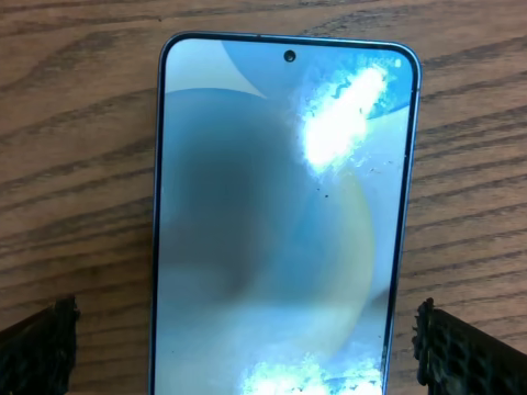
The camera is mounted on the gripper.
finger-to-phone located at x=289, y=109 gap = 2.4 in
